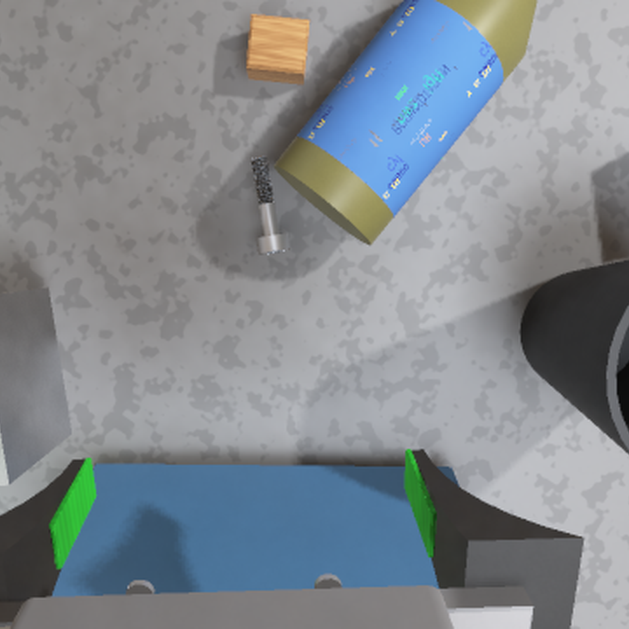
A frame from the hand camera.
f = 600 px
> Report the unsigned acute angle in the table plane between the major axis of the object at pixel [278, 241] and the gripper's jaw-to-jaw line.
~82°
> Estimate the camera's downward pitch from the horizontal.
~84°
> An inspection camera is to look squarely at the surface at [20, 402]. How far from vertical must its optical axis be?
~90°
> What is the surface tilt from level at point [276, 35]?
~0°
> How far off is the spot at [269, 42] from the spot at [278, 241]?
~3 inches
